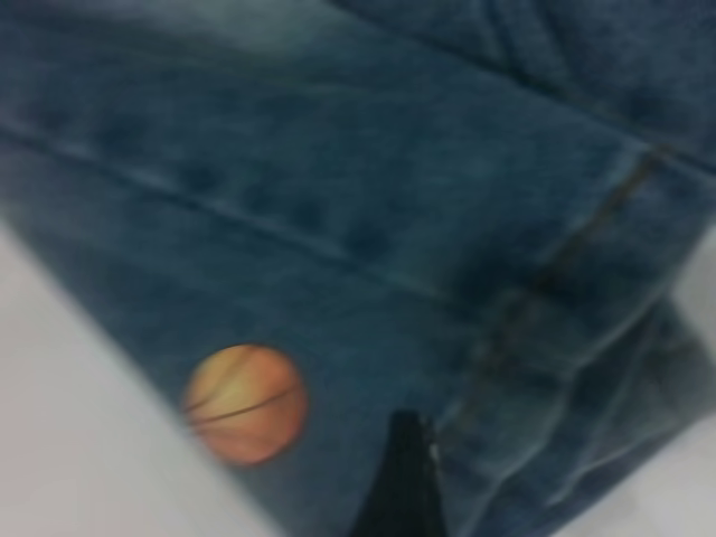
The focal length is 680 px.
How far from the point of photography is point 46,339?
20.5 centimetres

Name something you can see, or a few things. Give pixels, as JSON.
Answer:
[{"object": "stitched hem", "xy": [537, 324]}]

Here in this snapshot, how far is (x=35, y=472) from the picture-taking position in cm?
20.4

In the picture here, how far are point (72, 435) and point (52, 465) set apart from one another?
0.035 feet

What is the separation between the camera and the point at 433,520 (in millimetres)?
89

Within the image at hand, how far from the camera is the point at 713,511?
7.24 inches

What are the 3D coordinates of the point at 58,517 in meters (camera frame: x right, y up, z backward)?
(-0.086, -0.072, -0.203)

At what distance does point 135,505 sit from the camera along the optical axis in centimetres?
20.1

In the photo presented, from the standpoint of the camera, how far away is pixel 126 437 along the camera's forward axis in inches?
7.96

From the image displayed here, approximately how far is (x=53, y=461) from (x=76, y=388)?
0.023 metres

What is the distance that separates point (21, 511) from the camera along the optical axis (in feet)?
0.669

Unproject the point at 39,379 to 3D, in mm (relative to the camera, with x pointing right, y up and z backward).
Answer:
(-93, -31, -204)

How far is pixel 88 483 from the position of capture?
0.664 feet
